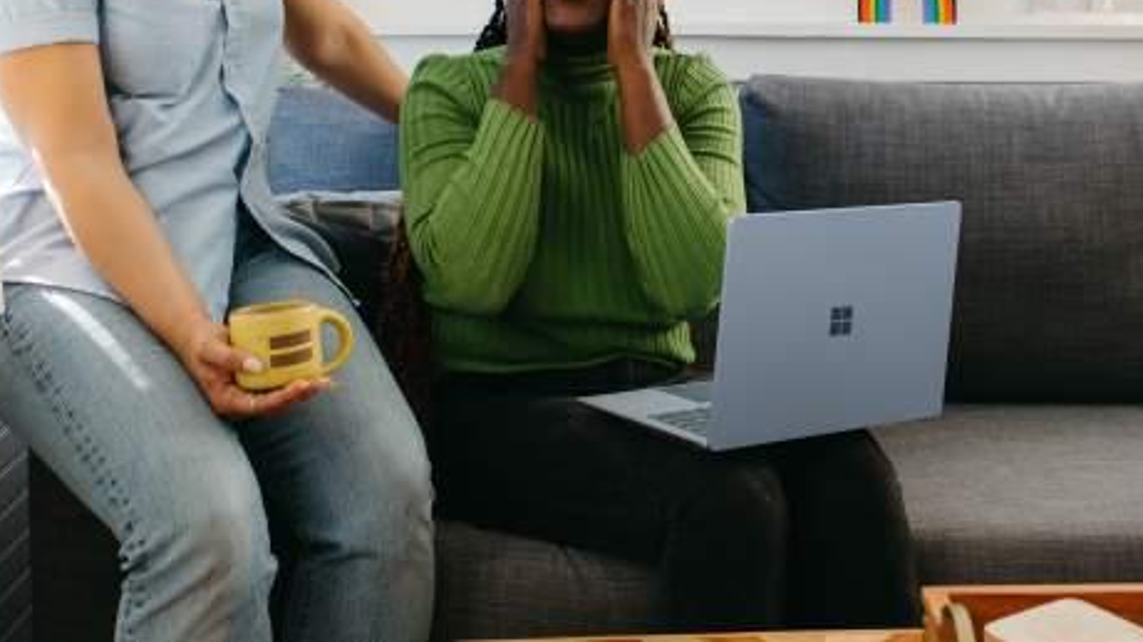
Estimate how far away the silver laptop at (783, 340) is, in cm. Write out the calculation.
Edge pixels: (582, 399), (947, 375)
Actual size ≈ 34.4 cm
Apparent size = sqrt((947 - 582)^2 + (399 - 375)^2) = 366 px
Focal length ≈ 1700 px
Distance from the camera = focal length * actual size / apparent size = 1700 * 34.4 / 366 = 159.8 cm
